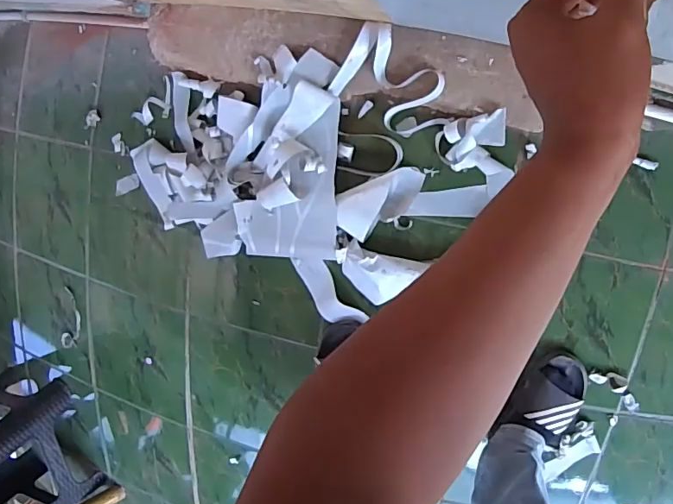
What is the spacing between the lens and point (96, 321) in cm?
124.4

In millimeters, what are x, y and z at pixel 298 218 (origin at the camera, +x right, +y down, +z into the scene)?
(-69, -59, 957)

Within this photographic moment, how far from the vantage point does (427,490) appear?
25.9 centimetres

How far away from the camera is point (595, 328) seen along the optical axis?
886 mm

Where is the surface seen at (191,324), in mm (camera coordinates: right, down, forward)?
(-324, 157, 1142)

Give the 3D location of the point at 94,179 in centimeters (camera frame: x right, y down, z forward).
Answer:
(-57.5, -16.0, 114.7)

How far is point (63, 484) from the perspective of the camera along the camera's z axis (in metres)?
1.244

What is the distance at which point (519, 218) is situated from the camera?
0.824 ft

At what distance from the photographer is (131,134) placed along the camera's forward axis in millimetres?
1071

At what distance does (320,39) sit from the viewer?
0.879 m

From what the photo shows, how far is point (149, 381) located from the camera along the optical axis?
1.223 m

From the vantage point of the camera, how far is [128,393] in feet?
4.154

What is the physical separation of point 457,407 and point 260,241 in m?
0.780
